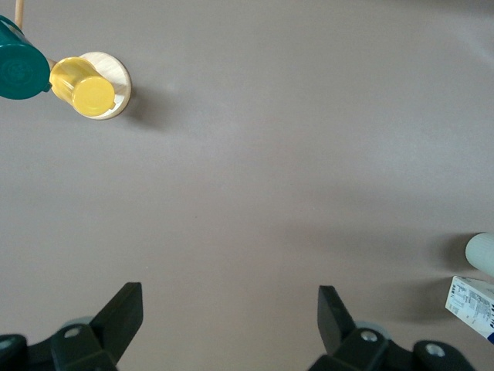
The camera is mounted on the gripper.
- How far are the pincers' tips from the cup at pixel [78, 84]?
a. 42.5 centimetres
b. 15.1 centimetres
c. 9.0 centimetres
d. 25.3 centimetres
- a. 42.5 centimetres
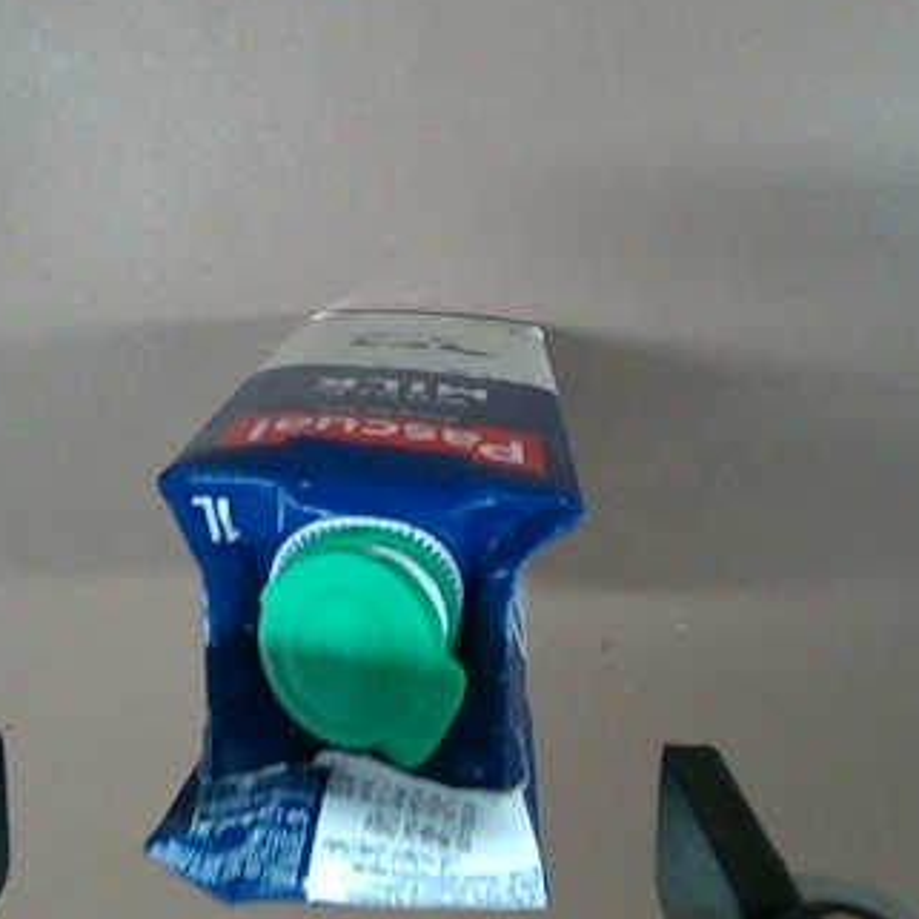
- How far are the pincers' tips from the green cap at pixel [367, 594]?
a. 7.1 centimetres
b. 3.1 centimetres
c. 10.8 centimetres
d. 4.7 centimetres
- b. 3.1 centimetres
